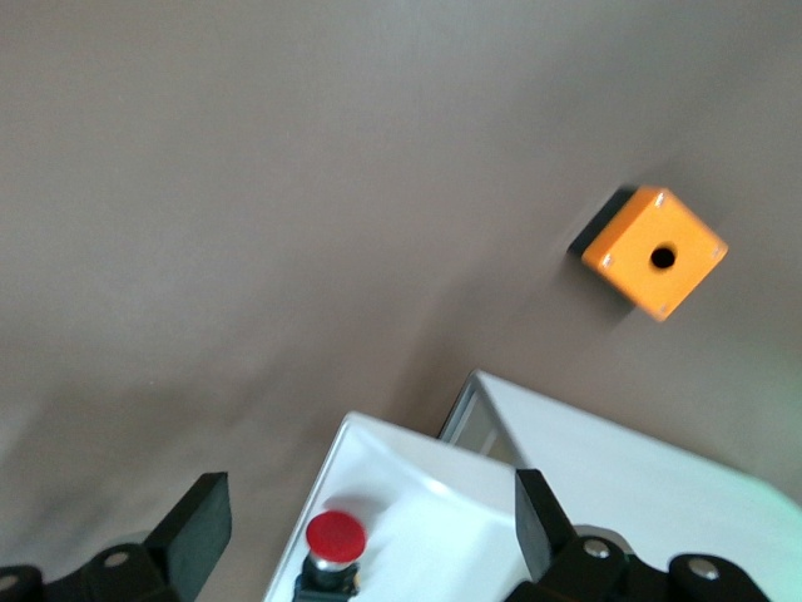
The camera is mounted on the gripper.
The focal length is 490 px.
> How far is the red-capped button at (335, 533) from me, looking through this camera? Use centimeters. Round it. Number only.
29
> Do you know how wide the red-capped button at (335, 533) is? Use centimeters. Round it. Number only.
4
